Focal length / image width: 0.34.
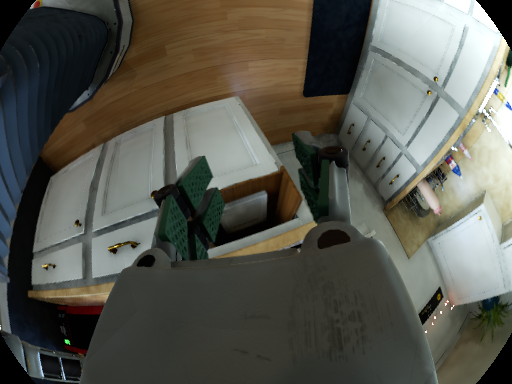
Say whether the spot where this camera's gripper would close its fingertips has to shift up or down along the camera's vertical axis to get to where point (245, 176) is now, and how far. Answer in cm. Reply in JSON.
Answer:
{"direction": "up", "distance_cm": 4.1}

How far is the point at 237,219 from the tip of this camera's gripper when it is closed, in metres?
0.44

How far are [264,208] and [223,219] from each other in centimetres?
13.5

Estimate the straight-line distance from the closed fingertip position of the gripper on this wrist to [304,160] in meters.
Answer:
0.04

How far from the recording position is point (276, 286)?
0.101 feet

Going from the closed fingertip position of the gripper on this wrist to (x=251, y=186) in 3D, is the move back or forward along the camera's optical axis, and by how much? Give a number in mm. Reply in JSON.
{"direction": "forward", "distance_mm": 335}

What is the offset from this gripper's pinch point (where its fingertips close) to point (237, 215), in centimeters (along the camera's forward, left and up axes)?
(40.2, 5.5, -8.0)

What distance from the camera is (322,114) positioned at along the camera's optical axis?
1334 millimetres

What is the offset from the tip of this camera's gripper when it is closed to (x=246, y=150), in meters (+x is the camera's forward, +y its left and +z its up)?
(0.495, 0.033, 0.142)

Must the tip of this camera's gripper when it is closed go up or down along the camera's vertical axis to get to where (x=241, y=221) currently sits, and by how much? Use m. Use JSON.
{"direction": "down", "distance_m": 0.106}

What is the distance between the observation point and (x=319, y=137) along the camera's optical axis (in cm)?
154.4

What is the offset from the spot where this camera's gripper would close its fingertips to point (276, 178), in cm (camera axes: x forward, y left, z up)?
(34.8, -5.7, 2.9)

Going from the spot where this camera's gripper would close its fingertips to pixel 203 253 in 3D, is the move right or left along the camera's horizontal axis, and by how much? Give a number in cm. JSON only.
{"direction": "left", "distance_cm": 3.1}

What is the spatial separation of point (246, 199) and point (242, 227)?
0.18m

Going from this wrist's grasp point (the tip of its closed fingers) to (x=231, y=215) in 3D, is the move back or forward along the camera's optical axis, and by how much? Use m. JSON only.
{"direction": "forward", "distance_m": 0.387}

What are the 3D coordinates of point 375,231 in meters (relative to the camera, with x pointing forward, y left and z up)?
(1.060, -0.874, -0.289)

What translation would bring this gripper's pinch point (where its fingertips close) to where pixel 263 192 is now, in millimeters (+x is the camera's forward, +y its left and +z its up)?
(367, -22, -9)

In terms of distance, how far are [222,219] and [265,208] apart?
0.14 meters

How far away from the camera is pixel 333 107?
1.30 m

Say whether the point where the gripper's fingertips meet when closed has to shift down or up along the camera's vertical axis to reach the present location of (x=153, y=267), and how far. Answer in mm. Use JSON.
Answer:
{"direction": "down", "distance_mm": 31}
